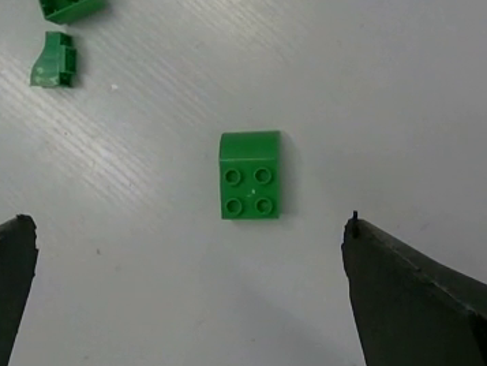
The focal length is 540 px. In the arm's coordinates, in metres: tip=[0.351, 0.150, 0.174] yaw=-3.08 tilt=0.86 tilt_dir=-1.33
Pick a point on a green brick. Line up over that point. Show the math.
Green brick: pixel (247, 153)
Going straight down, the gripper lands at: (252, 188)
Gap right in the picture ≈ -0.003 m
Gap up in the picture ≈ 0.019 m
Picture right, in the arm's axes = (cos(yaw), sin(yaw)) = (cos(-3.08), sin(-3.08)) = (-0.998, -0.062)
Picture up, in the arm's axes = (-sin(yaw), cos(yaw)) = (0.062, -0.998)
Move = gap right × picture right + gap up × picture up = -0.003 × (-0.998, -0.062) + 0.019 × (0.062, -0.998) = (0.004, -0.019) m
Target = tip + move = (0.351, 0.150) + (0.004, -0.019) = (0.355, 0.131) m
Distance to move = √(0.004² + (-0.019)²) = 0.019 m
Lined up to begin with (within 0.02 m)? 0.019 < 0.02, so yes
